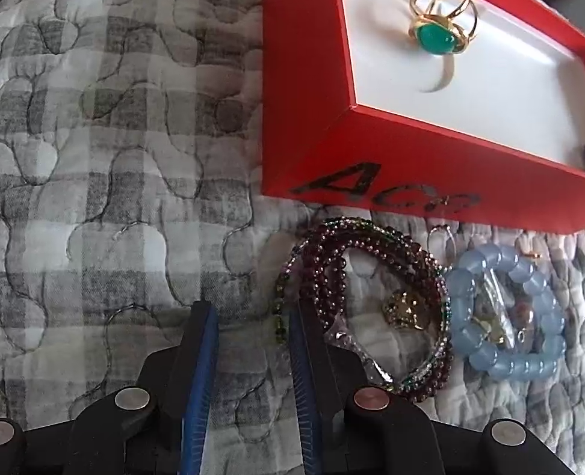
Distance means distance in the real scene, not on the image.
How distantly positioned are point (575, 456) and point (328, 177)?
20.1 centimetres

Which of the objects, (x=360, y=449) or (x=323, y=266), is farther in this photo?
(x=323, y=266)

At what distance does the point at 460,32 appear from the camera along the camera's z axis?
0.136 meters

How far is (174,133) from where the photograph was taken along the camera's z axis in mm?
137

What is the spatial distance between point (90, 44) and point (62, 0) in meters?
0.027

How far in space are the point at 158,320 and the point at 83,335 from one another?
0.86 inches

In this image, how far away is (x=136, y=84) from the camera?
0.445 ft

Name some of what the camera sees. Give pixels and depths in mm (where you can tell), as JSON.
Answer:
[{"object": "grey checked quilt", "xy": [67, 101], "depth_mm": 124}, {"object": "pale blue bead bracelet", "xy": [507, 313]}, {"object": "dark purple bead strand", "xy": [364, 263]}, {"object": "small gold charm", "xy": [404, 308], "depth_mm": 155}]

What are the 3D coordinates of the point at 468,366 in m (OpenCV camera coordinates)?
(0.070, 0.052, 0.162)

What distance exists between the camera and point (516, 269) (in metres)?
0.186

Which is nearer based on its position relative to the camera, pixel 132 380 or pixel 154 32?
pixel 132 380

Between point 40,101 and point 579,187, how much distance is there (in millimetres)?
195

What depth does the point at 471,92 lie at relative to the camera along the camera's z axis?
154 millimetres

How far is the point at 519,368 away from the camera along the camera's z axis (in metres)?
0.168

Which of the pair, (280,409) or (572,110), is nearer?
(280,409)

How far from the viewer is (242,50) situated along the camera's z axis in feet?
0.515

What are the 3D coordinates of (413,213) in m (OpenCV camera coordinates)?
(0.046, -0.009, 0.165)

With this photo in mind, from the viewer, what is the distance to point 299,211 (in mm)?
148
